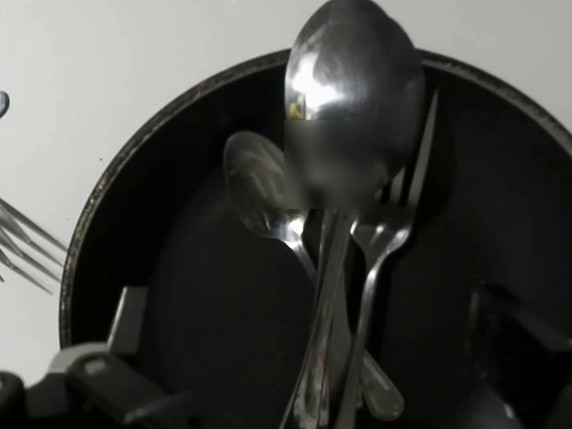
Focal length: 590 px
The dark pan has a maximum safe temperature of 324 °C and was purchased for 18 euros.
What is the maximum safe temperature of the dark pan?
324 °C
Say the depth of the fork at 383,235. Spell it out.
twenty-three centimetres
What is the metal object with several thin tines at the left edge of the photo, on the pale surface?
The object is a fork.
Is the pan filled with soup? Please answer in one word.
No
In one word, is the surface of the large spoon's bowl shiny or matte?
Shiny
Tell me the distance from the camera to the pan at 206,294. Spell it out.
twenty-four centimetres
